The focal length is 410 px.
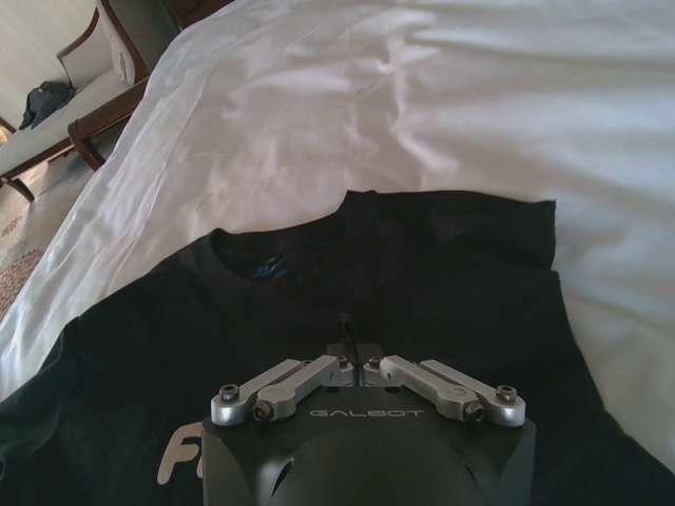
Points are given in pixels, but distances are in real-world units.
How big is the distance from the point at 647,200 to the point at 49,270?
775 millimetres

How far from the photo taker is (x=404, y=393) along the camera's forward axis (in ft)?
0.469

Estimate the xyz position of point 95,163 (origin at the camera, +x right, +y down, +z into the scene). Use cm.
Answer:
(-88.8, -34.6, 153.0)

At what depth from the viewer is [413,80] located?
48.2 cm

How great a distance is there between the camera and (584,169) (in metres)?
0.308

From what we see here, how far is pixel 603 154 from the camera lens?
0.306m

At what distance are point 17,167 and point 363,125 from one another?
3.627m

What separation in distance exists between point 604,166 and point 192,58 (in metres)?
1.023

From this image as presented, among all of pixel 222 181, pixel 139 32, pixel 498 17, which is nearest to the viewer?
pixel 498 17

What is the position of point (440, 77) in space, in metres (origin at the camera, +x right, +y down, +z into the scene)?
(0.119, -0.199, 0.457)

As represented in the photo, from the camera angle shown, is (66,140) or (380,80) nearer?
(380,80)

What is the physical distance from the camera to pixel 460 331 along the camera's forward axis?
27.5 centimetres

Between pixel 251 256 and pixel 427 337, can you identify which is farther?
pixel 251 256

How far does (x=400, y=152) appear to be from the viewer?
1.384 ft

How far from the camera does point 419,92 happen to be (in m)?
0.463

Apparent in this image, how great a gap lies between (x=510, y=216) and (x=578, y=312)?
0.275 ft

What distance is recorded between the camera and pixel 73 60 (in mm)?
3117

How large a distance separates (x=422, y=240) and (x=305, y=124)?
0.284 metres

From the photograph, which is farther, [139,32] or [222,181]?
[139,32]

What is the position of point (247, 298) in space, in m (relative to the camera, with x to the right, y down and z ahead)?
(-0.081, 0.040, 0.390)

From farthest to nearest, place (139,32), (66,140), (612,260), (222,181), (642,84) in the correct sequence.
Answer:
(66,140)
(139,32)
(222,181)
(642,84)
(612,260)

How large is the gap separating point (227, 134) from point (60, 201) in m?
2.951

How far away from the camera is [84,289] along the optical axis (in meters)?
0.546
